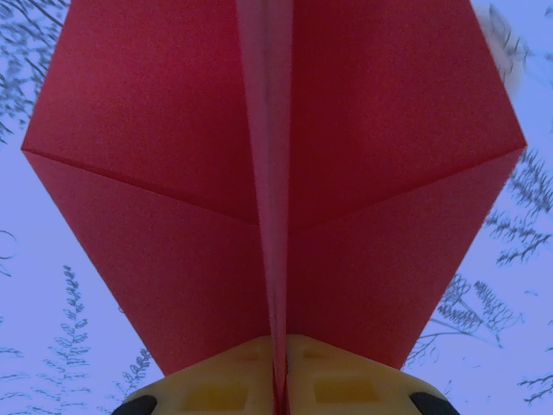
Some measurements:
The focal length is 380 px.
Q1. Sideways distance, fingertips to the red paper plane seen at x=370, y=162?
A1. The arm's lateral step to align the jaws with the red paper plane seen at x=370, y=162 is 0.8 inches to the right.

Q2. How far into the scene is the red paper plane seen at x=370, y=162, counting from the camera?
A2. In camera coordinates, the red paper plane seen at x=370, y=162 has a depth of 3.5 inches.

